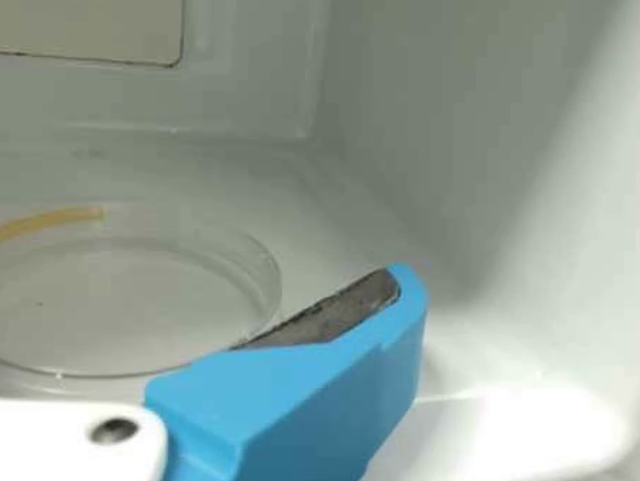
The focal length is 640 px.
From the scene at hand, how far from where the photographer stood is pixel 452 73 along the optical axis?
0.257 metres

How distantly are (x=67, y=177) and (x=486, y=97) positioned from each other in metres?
0.196

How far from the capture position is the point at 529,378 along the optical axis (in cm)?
20.5

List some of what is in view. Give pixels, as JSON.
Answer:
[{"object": "petri dish", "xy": [109, 290]}]

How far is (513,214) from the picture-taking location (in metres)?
0.225

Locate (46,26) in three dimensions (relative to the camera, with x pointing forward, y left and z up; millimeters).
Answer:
(326, 141, 110)

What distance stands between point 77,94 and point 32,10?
0.047m

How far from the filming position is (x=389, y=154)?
0.310 metres

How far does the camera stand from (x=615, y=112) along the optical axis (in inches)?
7.13

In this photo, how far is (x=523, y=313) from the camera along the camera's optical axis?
219 millimetres

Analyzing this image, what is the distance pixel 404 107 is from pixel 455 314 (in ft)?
0.354

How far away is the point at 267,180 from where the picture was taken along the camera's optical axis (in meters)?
0.332

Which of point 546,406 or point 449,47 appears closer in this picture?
point 546,406

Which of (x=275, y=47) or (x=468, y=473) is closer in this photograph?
(x=468, y=473)

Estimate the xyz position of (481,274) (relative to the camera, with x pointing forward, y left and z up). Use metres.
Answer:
(0.242, -0.060, -0.013)

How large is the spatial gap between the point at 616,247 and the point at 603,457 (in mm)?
57

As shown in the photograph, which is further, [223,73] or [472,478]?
[223,73]

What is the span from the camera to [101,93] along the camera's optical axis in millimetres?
349
